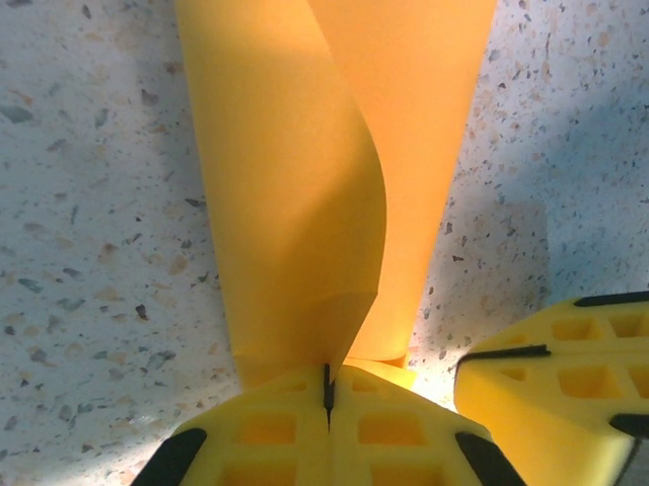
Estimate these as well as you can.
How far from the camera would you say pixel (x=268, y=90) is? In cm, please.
~6.9 cm.
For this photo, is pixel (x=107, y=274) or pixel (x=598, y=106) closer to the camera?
Pixel (x=107, y=274).
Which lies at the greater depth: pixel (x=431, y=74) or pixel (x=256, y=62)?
Pixel (x=431, y=74).
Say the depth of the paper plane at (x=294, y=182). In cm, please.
~7.5 cm.
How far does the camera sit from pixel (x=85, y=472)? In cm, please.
~8.6 cm.
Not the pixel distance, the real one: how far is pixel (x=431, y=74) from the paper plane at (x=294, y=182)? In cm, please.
~4.2 cm.
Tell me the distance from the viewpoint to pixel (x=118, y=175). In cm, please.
~7.5 cm.
